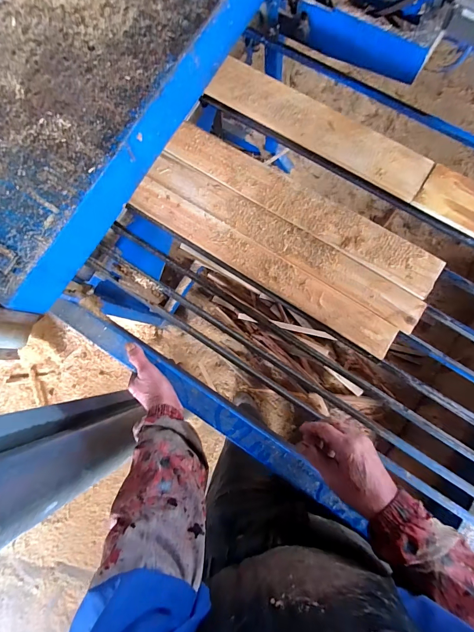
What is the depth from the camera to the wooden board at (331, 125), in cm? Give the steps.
Edges: (216, 74), (423, 184)
Physical span parallel to the image plane ≈ 38.4 cm
Apparent span = sqrt((423 - 216)^2 + (184 - 74)^2) = 234 px
Focal length ≈ 320 px
Distance = focal length * physical span / apparent span = 320 * 38.4 / 234 = 52.5 cm
